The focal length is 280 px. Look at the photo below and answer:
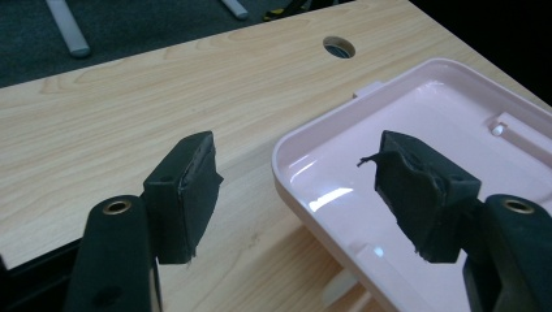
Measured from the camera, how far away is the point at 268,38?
38.2 cm

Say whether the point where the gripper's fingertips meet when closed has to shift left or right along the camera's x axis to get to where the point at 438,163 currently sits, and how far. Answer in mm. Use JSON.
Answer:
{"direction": "right", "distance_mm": 37}

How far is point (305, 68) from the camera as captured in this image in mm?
366

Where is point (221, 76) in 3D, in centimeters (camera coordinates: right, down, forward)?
(-6.3, -9.3, 32.6)

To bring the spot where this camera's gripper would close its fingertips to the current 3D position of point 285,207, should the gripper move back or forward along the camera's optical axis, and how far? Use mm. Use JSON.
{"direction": "forward", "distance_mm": 144}

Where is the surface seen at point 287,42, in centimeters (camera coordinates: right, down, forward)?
(1.5, -15.7, 38.7)

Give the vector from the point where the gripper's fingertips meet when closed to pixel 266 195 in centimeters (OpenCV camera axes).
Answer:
(-1.9, 3.4, 14.7)

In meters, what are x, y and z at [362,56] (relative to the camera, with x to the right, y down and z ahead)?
(0.125, -0.144, 0.407)

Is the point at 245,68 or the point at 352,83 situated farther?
the point at 352,83

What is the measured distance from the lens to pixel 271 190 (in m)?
0.262

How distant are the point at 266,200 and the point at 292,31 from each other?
26.5 centimetres

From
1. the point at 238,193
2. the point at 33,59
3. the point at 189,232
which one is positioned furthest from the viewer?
the point at 33,59

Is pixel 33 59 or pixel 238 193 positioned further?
pixel 33 59

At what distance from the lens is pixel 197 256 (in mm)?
218

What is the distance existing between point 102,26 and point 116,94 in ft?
4.109

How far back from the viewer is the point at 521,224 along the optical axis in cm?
6.0

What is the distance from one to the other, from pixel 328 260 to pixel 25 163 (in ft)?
0.859

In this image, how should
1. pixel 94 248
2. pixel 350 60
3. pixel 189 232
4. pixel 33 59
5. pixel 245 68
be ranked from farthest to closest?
pixel 33 59 → pixel 350 60 → pixel 245 68 → pixel 189 232 → pixel 94 248

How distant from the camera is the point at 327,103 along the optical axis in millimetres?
339

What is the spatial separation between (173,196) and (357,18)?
48.1 centimetres

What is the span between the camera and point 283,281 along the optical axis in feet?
0.729

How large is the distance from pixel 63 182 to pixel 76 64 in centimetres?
115.8

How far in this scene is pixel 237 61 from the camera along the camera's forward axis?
34.4 centimetres

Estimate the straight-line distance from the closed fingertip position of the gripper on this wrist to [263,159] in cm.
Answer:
16.9

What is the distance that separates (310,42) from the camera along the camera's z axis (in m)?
0.398

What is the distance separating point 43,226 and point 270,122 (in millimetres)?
211

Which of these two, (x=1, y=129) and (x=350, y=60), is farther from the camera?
(x=350, y=60)
